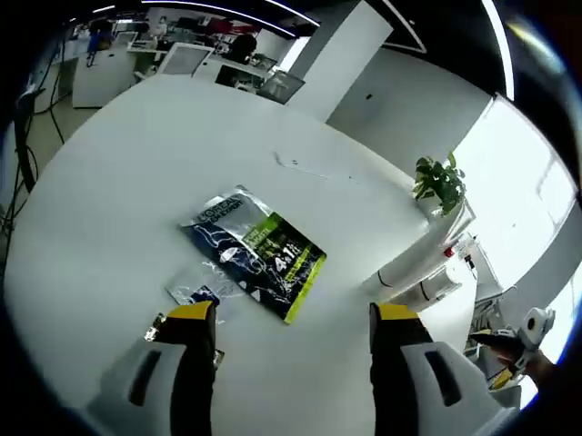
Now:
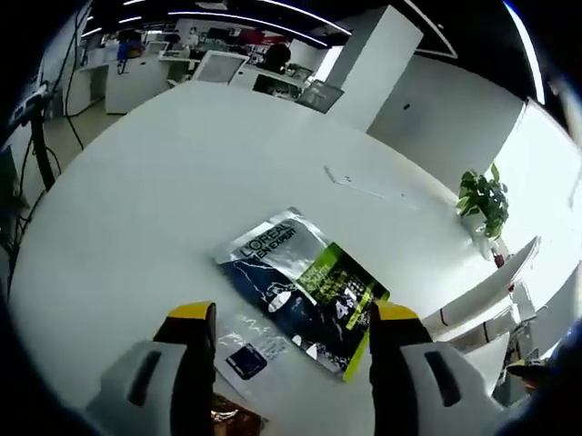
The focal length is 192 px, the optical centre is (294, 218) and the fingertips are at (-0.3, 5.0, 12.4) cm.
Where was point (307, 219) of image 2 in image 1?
[253, 194]
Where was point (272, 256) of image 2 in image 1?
[223, 221]
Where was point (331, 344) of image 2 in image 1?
[273, 291]
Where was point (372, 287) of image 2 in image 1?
[309, 248]
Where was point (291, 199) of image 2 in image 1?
[242, 178]
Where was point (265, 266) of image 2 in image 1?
[217, 228]
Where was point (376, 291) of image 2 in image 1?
[313, 252]
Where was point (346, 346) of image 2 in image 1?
[285, 294]
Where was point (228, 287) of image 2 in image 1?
[190, 245]
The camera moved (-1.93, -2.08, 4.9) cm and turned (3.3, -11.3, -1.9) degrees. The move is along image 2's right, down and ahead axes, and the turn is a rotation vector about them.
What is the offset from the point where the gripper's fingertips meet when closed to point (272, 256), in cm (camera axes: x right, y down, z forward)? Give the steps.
In image 1: (223, 221)
Lens distortion: small
Without the rotation = (223, 221) rotated by (-3.3, 11.3, 1.9) degrees = (263, 230)
Parallax in y = 230 - 256 = -26 px
Pixels from centre = 230 - 218 = 12 px
Depth = (focal length * move down - pixels from centre * move ahead) / parallax = (192 * (-2.08) - 12 * 4.9) / (-26) = (-399.36 - 58.8) / (-26) = -458.16 / (-26) = 17.6 cm
Right of the camera = (x - centre x) * depth / focal length = (272 - 294) * 17.6 / 192 = -2.0 cm
Down from the camera = (y - centre y) * depth / focal length = (256 - 218) * 17.6 / 192 = 3.5 cm
From the fingertips = (right, down, depth) - fingertips = (-2.0, 3.5, 17.6) - (-0.3, 5.0, 12.4) = (-1.7, -1.5, 5.2) cm
Between the fingers? no
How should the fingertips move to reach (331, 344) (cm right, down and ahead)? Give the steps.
In image 1: (273, 291)
Lens distortion: too large to triangulate
Estimated depth ≈ 13.2 cm
Right of the camera ≈ 3.0 cm
Down from the camera ≈ 10.5 cm
From the fingertips = (right, down, depth) - fingertips = (3.0, 10.5, 13.2) - (-0.3, 5.0, 12.4) = (3.3, 5.5, 0.8) cm
Between the fingers? no
